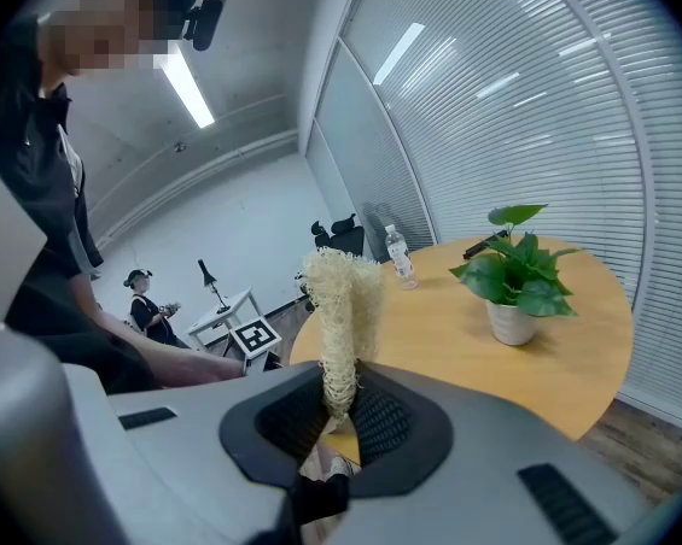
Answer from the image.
Question: If you measured straight from the spot at (338,126) to the spot at (401,262) with a ruler, what would you get? I need it in centimetres. Leave out the unit.
Answer: 178

Question: When you look at this photo, can you tell me which of the two, the spot at (356,138) or the spot at (401,262), is positioned farther away from the camera that took it?
Answer: spot at (356,138)

Question: Tell me the distance from the camera to the spot at (478,352). I need it in centimetres. Leave out the unit.
Answer: 26

